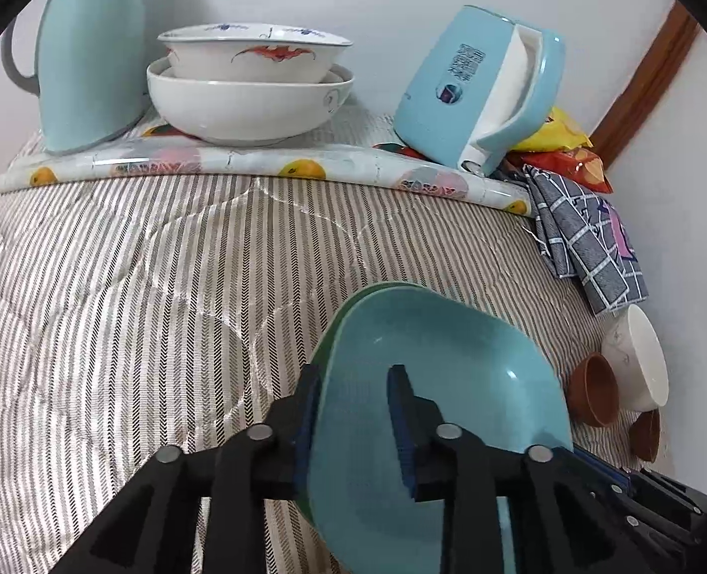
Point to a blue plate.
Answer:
(437, 398)

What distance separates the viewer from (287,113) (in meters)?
0.20

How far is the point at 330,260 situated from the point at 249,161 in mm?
104

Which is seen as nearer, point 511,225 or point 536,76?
point 536,76

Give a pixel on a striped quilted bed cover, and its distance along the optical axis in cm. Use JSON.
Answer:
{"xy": [133, 298], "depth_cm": 15.1}

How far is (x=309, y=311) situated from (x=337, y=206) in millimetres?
98

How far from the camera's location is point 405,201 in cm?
27.2

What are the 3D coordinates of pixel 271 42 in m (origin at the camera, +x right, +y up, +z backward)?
(-0.055, 0.167, -0.154)

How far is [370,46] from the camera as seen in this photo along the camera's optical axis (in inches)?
12.17

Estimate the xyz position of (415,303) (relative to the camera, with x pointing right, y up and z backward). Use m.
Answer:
(0.033, -0.009, -0.164)

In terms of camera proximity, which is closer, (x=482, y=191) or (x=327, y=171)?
(x=327, y=171)

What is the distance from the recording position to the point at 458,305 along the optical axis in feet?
0.54

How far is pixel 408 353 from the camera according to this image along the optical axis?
16.4cm

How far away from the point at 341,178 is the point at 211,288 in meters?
0.14

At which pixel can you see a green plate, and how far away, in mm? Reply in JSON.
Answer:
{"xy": [352, 310], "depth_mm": 142}

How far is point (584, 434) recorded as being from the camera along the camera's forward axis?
195 millimetres

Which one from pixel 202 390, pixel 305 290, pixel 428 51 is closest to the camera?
pixel 202 390

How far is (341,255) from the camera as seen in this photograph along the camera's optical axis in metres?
0.21

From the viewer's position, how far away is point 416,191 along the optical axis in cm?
27.6

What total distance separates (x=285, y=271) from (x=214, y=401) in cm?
9.2
